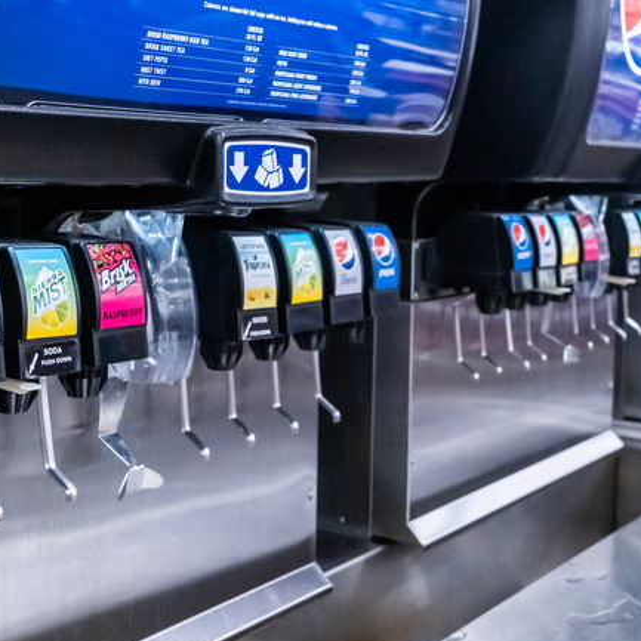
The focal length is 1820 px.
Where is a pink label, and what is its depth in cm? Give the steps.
Pixel: (117, 284)
Endpoints: (108, 243), (128, 326)
Size in pixels = √((128 − 108)² + (326 − 243)²) = 85 px
Real size ≈ 6.6 cm
Distance from the camera = focal length × real size / size in pixels = 1820 × 6.6 / 85 = 141.3 cm
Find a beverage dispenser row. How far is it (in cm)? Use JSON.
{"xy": [25, 332], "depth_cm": 134.6}
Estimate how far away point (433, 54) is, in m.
1.682
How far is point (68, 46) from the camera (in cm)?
135.2
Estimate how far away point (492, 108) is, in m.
1.961
